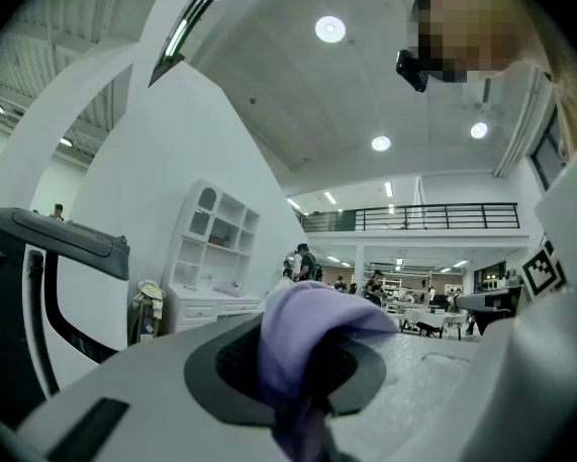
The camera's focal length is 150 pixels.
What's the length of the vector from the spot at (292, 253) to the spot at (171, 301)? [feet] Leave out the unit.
8.0
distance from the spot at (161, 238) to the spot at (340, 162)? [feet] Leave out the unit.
21.0
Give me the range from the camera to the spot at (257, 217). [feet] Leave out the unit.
7.3
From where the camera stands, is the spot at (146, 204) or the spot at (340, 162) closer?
spot at (146, 204)
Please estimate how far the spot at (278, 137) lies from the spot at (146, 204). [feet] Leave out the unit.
18.4
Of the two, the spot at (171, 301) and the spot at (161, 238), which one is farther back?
spot at (161, 238)
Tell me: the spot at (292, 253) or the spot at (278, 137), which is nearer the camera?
spot at (292, 253)
